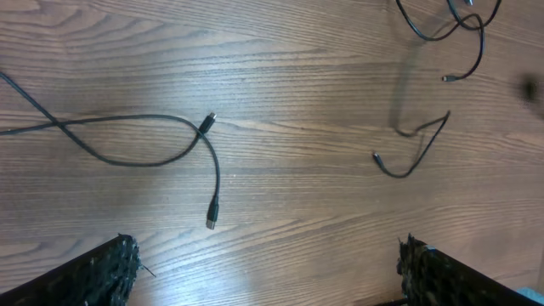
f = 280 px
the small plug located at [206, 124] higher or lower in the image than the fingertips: Higher.
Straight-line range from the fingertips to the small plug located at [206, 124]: 0.32 m.
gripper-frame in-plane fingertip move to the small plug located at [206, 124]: 0.09 m left / 0.06 m down.
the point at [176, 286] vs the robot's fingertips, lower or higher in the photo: Lower.
